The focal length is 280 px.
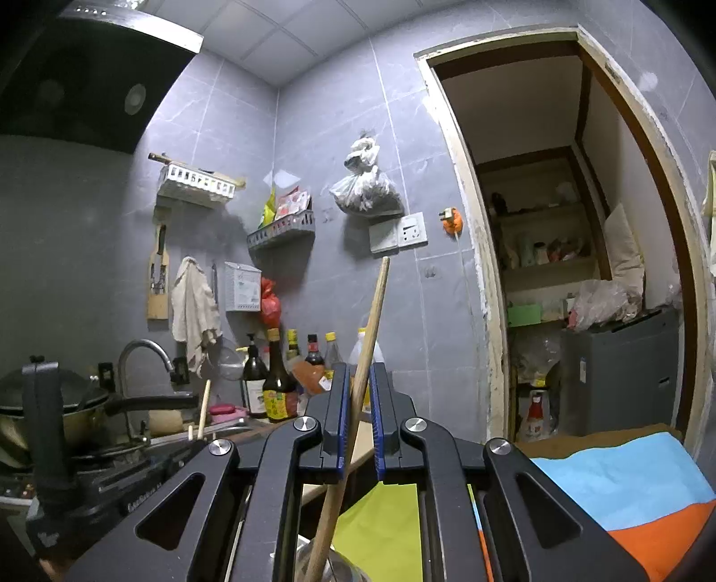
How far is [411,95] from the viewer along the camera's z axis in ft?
2.440

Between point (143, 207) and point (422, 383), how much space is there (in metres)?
0.969

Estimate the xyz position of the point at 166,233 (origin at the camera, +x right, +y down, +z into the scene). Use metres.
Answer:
(-0.583, -0.203, 0.687)

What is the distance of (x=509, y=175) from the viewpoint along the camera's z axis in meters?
1.692

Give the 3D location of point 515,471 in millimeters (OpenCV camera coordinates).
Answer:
(44, 47, 54)

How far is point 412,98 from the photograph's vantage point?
2.431 feet

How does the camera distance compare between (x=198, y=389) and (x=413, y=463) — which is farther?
(x=198, y=389)

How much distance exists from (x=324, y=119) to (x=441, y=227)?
0.693m

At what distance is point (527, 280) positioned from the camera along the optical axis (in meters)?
1.639

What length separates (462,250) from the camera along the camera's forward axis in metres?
0.663

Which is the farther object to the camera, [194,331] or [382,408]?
[194,331]

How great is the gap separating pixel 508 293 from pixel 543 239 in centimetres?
48.0

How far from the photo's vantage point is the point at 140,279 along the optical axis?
607 millimetres

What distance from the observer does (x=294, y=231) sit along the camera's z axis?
86.7 centimetres

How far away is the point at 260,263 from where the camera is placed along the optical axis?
3.291 ft

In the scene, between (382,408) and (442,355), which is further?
(442,355)

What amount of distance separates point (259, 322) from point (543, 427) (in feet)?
5.220
